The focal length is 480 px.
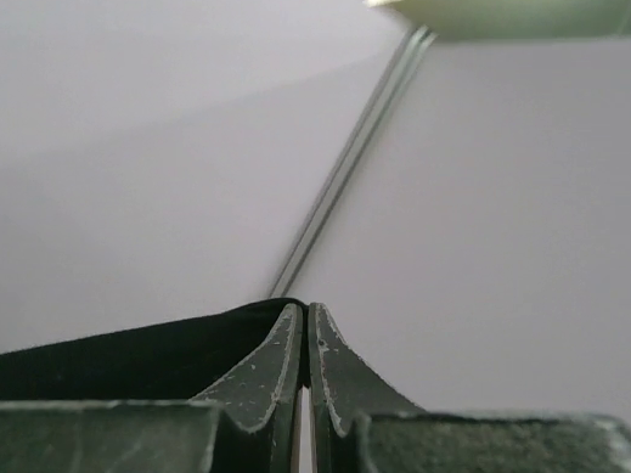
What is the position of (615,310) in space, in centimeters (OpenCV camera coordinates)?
(23.3, 5.7, 36.3)

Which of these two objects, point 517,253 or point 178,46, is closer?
point 517,253

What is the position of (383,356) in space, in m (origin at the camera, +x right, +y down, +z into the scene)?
(0.081, 0.143, 0.561)

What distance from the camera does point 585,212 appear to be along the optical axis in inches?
16.48

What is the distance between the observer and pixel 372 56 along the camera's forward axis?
758 millimetres

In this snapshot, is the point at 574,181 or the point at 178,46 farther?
the point at 178,46

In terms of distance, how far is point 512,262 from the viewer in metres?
0.46

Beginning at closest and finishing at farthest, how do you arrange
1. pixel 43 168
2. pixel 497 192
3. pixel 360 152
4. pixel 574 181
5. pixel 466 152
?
pixel 574 181
pixel 497 192
pixel 466 152
pixel 43 168
pixel 360 152

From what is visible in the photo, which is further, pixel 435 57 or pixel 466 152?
pixel 435 57

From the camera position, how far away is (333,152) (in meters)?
0.79

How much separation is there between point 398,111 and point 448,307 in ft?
1.19

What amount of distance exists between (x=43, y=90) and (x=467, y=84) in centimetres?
55.6

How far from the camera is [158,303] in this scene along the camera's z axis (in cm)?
77.8

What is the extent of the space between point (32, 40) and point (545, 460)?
72.4 centimetres

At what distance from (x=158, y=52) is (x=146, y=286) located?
35.2 centimetres

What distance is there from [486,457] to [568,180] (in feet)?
1.56

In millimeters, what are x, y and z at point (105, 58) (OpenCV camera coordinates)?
(-278, -234, 632)

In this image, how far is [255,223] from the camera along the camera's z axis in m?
0.79

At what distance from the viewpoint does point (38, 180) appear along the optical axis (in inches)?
25.85

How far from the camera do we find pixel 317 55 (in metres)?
0.73

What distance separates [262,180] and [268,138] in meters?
0.07

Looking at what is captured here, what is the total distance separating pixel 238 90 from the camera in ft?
2.32

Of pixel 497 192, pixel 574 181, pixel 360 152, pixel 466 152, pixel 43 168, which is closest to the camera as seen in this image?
pixel 574 181
